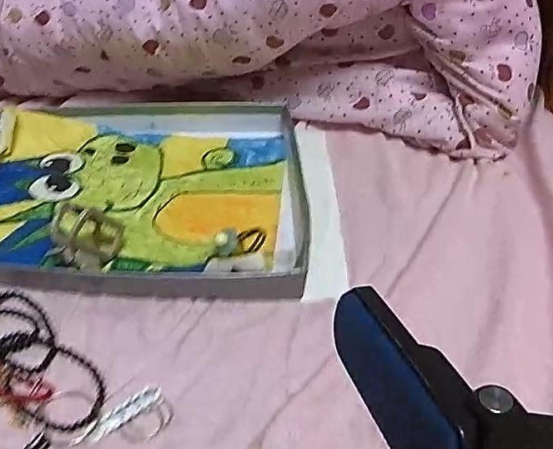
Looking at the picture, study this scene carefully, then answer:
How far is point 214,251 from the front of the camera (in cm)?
43.6

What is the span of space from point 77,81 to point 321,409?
1.583ft

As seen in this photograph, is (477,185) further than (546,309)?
Yes

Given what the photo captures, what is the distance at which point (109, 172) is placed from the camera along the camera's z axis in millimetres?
511

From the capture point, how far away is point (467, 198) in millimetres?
482

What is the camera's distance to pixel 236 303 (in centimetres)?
39.8

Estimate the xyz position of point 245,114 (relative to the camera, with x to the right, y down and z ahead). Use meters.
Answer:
(-0.033, -0.121, 0.564)

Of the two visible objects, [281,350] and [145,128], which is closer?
[281,350]

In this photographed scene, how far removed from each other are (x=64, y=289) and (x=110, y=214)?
102 millimetres

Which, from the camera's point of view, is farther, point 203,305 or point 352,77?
point 352,77

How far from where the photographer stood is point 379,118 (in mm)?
563

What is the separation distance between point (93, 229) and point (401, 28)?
40.8 cm

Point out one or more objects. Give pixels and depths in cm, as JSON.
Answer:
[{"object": "square brass-coloured buckle", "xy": [89, 235], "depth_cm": 43.8}]

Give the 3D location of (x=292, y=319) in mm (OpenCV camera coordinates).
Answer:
(14, 71, 388)

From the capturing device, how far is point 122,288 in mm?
383

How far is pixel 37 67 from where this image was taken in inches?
21.66

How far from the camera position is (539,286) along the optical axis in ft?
1.278

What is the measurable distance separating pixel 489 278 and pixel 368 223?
0.126 meters
